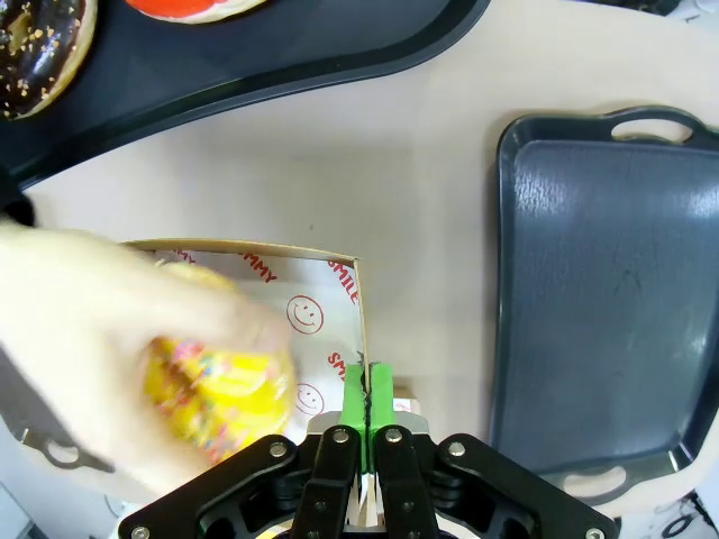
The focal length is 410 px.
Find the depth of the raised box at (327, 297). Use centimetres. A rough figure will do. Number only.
15
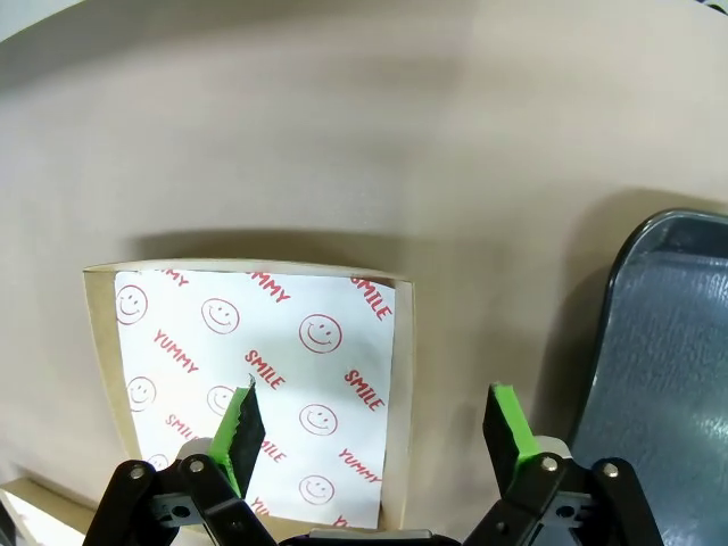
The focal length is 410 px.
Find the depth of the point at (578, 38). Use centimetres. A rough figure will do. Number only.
12
